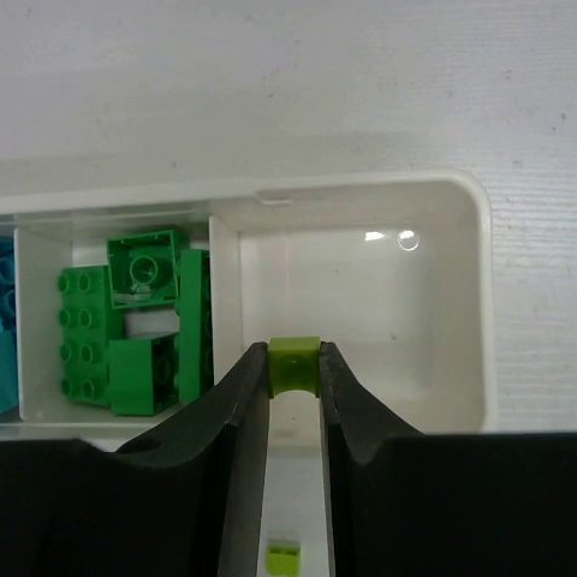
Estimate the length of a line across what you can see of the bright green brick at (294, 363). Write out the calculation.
Actual span ≈ 1.6 cm
Opposite edges: (294, 338), (294, 390)
Span in pixels = 390 − 338 = 52 px
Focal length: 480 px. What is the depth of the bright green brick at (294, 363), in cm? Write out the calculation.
Distance = focal length × actual span ÷ span in pixels = 480 × 1.6 ÷ 52 = 14.8 cm
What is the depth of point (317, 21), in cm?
22.5
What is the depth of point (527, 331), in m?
0.213
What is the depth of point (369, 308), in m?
0.219
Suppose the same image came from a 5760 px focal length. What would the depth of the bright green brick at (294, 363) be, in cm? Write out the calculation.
Distance = focal length × actual span ÷ span in pixels = 5760 × 1.6 ÷ 52 = 177.2 cm
